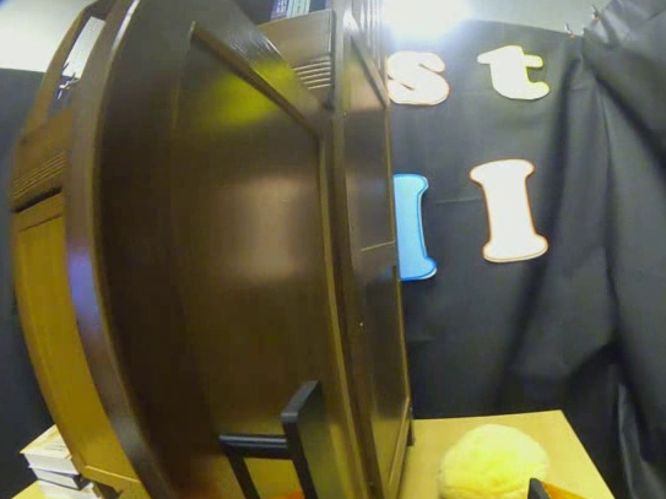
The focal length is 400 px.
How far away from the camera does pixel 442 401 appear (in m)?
0.91

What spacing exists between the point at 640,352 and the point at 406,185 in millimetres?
719

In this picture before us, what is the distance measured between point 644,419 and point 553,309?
398 mm

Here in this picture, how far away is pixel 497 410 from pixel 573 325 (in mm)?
324

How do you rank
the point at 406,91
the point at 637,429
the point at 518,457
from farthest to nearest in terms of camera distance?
the point at 406,91, the point at 637,429, the point at 518,457

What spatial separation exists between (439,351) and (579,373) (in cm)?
38.0

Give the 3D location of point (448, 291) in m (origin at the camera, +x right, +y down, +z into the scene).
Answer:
(0.280, 0.113, 0.927)

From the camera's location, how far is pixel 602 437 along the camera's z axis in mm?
735

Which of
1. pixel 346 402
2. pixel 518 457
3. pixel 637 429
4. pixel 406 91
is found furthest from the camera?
pixel 406 91

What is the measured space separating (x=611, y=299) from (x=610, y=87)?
0.65 metres

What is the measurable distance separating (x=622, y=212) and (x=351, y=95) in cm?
75.3

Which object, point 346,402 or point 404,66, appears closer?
point 346,402

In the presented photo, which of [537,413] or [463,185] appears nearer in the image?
[537,413]

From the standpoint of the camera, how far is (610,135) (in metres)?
0.80

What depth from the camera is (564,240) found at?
0.87 metres

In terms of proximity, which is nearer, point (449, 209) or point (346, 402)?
point (346, 402)

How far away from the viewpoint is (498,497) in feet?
1.30

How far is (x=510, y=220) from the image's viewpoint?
90.5 cm

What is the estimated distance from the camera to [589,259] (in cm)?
83.1

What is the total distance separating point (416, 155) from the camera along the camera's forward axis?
3.215 ft

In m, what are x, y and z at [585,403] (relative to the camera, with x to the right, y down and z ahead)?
(0.646, 0.440, 0.793)

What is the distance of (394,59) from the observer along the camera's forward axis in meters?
1.04

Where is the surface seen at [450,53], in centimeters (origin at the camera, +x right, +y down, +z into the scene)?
(29.8, -68.8, 102.3)
